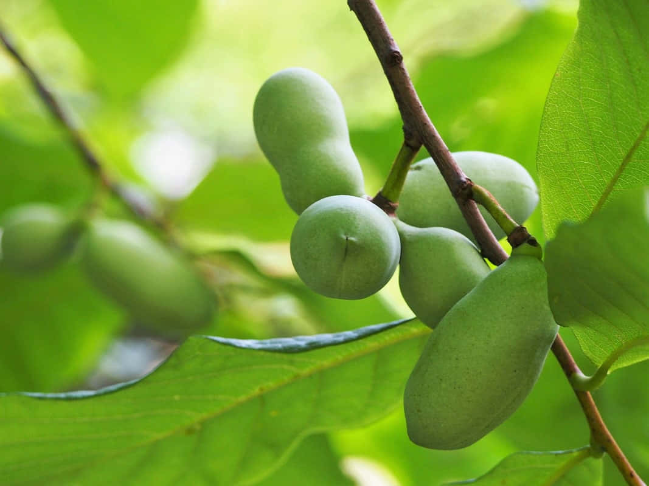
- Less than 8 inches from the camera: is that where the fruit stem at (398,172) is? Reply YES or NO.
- NO.
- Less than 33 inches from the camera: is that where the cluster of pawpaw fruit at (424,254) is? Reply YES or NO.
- YES.
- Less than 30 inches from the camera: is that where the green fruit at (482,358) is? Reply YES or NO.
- YES.
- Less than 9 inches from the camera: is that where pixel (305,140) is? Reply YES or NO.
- NO.
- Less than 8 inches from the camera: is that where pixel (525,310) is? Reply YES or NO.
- NO.
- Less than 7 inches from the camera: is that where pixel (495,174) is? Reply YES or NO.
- NO.
